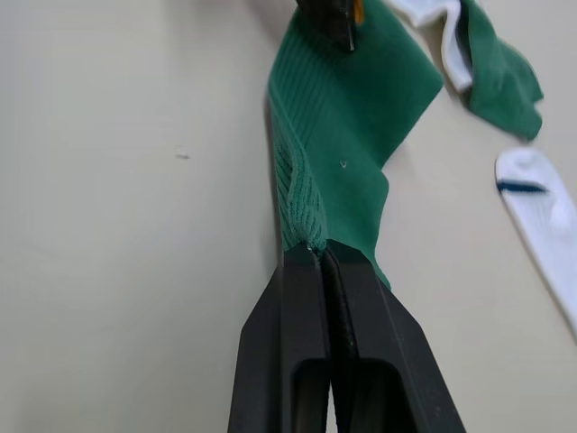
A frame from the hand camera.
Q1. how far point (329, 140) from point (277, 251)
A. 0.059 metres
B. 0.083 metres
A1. A

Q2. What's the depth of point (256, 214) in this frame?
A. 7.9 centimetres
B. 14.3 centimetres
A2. B

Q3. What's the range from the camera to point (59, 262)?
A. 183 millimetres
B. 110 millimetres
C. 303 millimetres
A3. B

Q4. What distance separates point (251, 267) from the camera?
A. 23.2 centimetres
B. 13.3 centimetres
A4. B

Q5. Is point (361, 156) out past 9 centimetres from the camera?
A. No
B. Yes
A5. B

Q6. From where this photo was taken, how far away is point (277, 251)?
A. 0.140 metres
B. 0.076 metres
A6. A

